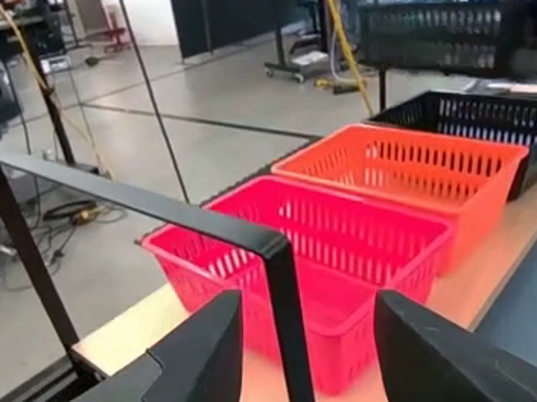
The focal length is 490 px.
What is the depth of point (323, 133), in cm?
299.1
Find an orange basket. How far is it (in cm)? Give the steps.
Position in the image: (444, 174)
Endpoints: (346, 128), (498, 219)
Size in pixels = sqrt((498 - 346)^2 + (219 - 128)^2) = 177 px
Real size ≈ 14.6 cm
Depth = focal length * real size / size in pixels = 490 * 14.6 / 177 = 40.4 cm
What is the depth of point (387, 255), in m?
0.334
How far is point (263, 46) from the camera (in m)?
5.223
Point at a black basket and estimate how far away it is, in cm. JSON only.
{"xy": [495, 119], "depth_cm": 51.7}
